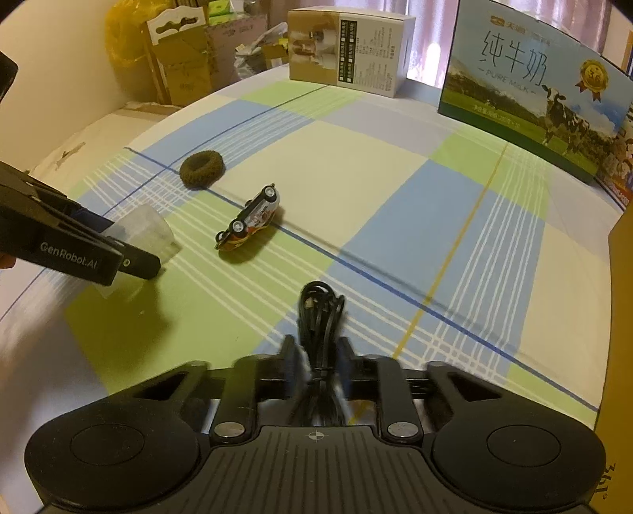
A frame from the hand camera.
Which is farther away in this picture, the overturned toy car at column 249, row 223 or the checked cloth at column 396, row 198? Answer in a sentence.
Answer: Measured from the camera, the farther of the overturned toy car at column 249, row 223 and the checked cloth at column 396, row 198 is the checked cloth.
